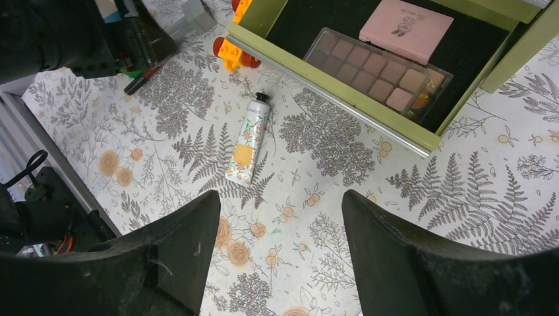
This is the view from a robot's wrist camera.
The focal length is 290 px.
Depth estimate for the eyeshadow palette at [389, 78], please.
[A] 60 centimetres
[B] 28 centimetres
B
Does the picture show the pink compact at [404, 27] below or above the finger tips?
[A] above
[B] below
A
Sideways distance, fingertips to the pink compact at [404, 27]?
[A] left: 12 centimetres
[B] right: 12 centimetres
B
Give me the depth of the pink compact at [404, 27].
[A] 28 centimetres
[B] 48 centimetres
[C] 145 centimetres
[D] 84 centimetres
A
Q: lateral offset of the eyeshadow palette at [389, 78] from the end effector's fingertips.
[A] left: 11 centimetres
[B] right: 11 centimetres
B
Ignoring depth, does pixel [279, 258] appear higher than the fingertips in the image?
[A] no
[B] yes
A
